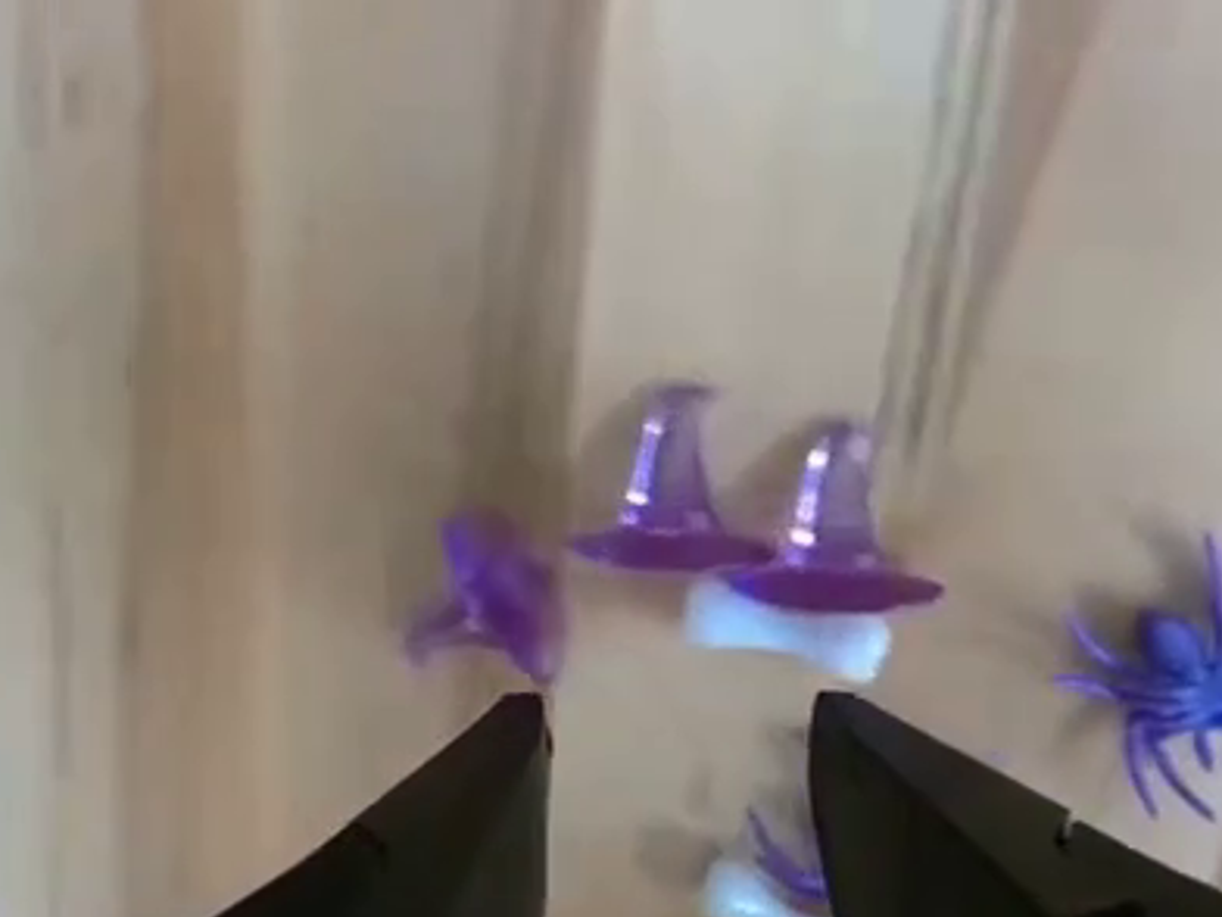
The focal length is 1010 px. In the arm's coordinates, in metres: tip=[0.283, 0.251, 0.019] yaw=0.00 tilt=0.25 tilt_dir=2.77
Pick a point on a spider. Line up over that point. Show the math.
Spider: pixel (1204, 672)
Going straight down, the gripper lands at: (721, 659)
Error right in the image: about 0.057 m
Error up in the image: about 0.003 m
Image right, in the arm's axes = (cos(yaw), sin(yaw)) = (cos(0.00), sin(0.00)) = (1.000, 0.000)
Image up, in the arm's axes = (-sin(yaw), cos(yaw)) = (0.000, 1.000)
Move = error right * image right + error up * image up = 0.057 * (1.000, 0.000) + 0.003 * (0.000, 1.000) = (0.057, 0.003) m
Goal = tip + move = (0.283, 0.251) + (0.057, 0.003) = (0.340, 0.254) m
Distance to move = sqrt(0.057^2 + 0.003^2) = 0.057 m
Lined up to begin with (within 0.02 m)? 0.057 >= 0.02, so no
